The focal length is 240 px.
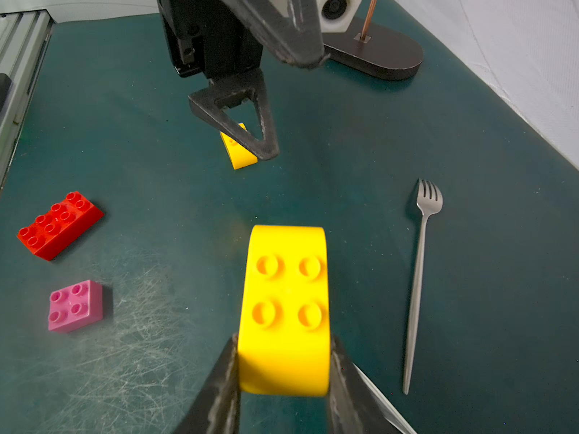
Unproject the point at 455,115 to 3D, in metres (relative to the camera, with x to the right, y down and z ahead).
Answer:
(0.260, -0.150, 0.397)

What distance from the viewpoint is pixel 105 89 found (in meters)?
0.365

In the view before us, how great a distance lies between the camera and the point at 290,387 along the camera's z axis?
88 mm

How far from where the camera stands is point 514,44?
40.1 cm

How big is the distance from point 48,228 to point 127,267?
84 mm

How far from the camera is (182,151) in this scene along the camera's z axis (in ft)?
1.045

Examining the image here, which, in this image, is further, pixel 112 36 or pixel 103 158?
pixel 112 36

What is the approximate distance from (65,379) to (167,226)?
144 millimetres

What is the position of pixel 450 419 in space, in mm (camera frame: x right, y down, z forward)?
(130, 154, 208)

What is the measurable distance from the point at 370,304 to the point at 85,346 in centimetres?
26.3

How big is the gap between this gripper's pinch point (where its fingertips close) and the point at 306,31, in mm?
121

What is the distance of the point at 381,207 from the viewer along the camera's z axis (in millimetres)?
303

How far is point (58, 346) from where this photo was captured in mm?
203

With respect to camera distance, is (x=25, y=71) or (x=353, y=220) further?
(x=25, y=71)

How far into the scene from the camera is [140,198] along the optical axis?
0.279 meters

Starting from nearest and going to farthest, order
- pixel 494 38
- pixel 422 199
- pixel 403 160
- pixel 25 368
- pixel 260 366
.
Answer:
pixel 260 366 < pixel 25 368 < pixel 422 199 < pixel 403 160 < pixel 494 38

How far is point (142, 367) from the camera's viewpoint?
202mm

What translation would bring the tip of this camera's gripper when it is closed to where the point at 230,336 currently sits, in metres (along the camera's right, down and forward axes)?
(-0.049, 0.052, 0.125)

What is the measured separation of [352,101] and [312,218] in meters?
0.218

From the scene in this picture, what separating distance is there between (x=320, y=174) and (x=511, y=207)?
0.240m

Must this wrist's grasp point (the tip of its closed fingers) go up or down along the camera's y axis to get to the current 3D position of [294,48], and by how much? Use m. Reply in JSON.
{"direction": "up", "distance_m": 0.113}

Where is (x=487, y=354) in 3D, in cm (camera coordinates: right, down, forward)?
(18.0, 11.7, 23.5)

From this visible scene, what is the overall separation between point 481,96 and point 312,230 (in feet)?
1.605

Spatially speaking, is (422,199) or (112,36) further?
(112,36)

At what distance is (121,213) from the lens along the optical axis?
0.268 m

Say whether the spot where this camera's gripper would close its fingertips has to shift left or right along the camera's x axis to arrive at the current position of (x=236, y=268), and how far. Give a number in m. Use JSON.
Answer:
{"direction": "left", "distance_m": 0.050}

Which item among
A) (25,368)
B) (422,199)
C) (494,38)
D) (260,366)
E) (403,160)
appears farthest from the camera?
(494,38)
